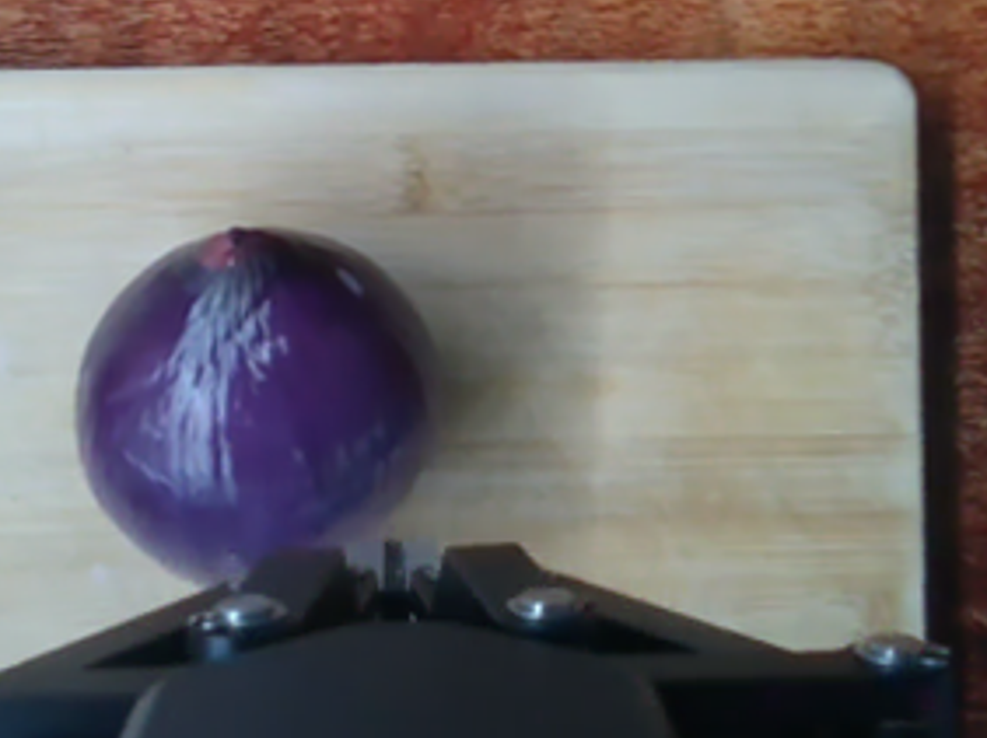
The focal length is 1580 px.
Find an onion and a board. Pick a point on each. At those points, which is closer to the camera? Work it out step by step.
Onion: at (257, 393), depth ≈ 33.9 cm
Board: at (701, 292), depth ≈ 41.2 cm
Compare the depths: 33.9 < 41.2
Closer: onion
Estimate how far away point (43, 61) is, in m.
0.426
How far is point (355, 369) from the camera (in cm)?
34.5
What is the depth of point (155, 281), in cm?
35.8
